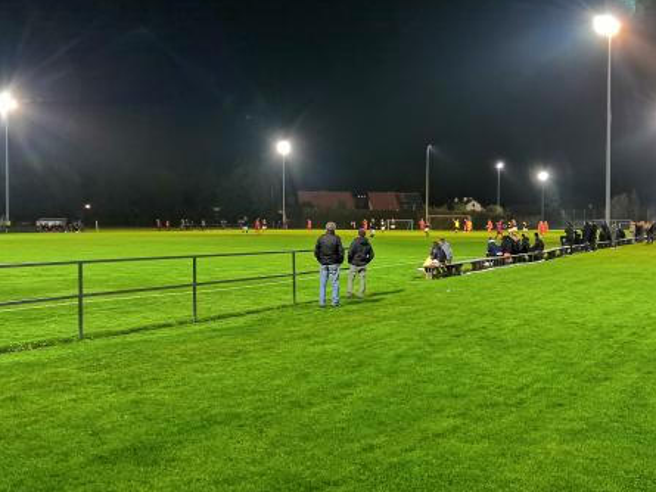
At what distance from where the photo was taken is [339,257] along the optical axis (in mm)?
14854

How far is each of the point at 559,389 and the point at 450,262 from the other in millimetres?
14208

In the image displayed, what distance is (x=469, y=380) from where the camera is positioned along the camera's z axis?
7807mm

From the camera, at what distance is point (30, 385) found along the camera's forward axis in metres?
7.99

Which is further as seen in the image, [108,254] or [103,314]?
[108,254]

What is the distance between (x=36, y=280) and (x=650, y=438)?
1878cm

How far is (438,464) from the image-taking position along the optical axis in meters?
5.17

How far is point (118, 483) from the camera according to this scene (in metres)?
4.96

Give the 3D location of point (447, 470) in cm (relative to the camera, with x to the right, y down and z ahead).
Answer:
(83, 157, 505)

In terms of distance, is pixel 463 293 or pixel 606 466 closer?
pixel 606 466

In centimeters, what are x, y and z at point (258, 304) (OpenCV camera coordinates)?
(-148, 125, 1573)

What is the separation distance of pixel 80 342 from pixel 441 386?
19.1 feet

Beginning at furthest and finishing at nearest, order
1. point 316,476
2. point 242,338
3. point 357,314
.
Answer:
point 357,314 > point 242,338 > point 316,476

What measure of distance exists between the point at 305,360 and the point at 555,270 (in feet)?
52.9

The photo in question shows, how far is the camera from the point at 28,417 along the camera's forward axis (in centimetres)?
666

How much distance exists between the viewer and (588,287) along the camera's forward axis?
17.7 metres

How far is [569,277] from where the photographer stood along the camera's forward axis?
67.1 feet

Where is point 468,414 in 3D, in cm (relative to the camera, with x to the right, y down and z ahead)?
(126, 152, 648)

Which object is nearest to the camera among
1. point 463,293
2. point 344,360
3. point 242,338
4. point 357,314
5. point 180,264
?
point 344,360

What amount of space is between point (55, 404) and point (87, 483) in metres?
2.38

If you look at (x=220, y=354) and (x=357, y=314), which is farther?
(x=357, y=314)

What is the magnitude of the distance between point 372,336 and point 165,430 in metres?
5.17

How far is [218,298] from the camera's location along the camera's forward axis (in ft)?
55.1
